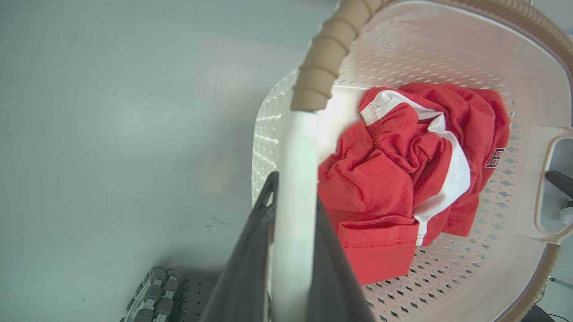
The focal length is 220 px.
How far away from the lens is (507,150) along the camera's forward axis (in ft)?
0.688

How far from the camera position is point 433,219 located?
205 millimetres

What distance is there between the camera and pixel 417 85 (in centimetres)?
20.3

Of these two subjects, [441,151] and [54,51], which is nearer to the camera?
[441,151]

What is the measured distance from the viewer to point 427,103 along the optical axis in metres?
0.195

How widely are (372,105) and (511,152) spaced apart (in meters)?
0.151

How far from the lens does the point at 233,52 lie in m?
0.355

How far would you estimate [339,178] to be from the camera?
0.200 meters

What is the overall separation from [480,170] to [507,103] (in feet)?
0.225

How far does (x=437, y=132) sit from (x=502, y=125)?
72mm

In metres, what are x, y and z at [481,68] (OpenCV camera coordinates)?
(0.164, -0.088, 0.178)

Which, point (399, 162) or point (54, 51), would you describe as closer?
point (399, 162)

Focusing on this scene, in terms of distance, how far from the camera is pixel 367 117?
0.693 ft

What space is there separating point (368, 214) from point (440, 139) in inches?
3.45

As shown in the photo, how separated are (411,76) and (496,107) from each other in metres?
0.082

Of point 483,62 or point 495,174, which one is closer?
point 483,62

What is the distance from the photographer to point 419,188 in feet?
0.623

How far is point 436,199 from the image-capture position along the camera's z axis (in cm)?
18.9

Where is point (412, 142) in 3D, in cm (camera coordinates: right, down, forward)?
(10.7, -2.5, 18.9)

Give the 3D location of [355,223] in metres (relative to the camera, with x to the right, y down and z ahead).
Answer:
(0.056, 0.044, 0.183)

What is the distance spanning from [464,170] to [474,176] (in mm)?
25
